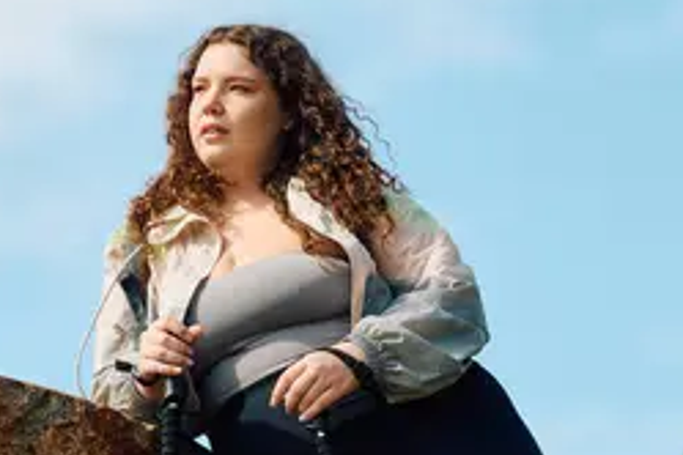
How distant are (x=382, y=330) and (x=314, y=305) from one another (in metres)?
0.30

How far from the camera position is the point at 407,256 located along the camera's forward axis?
6.89m

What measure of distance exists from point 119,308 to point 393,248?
85 centimetres

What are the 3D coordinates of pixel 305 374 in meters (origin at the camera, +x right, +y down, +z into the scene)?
(-0.10, 0.41, 6.36)

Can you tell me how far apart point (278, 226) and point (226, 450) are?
0.72m

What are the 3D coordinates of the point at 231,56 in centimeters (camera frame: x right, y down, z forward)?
(-34, -53, 699)

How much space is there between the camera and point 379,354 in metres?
6.44

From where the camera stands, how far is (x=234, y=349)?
668 cm

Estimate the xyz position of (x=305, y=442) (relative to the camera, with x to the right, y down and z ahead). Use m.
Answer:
(-0.10, 0.61, 6.45)

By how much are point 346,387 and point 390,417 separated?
0.24m

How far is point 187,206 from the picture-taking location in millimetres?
6969

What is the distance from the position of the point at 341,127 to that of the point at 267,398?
3.16ft

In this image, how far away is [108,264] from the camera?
697 centimetres

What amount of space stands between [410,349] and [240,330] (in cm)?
53

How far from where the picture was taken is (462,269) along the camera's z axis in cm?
679

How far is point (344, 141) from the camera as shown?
700cm

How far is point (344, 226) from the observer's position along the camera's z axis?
679 cm

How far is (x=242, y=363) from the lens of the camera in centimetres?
662
